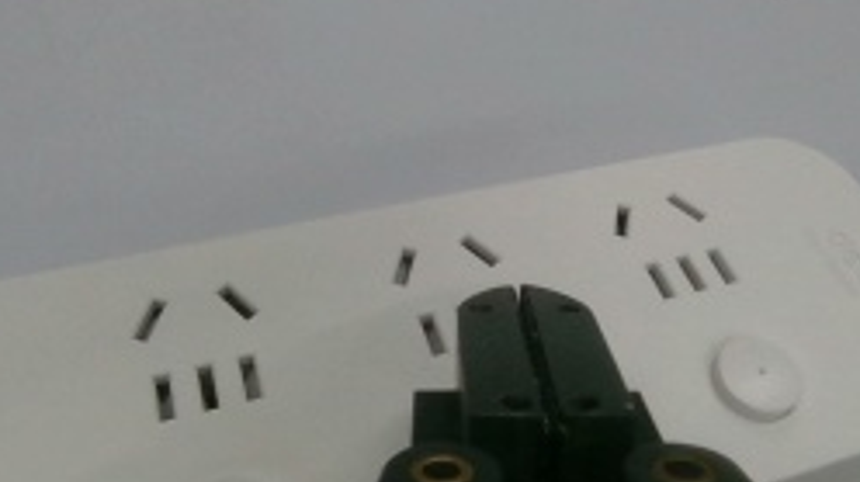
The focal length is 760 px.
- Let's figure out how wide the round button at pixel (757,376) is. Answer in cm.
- approx. 1.4 centimetres
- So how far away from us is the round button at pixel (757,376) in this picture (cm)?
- approx. 12.1 centimetres
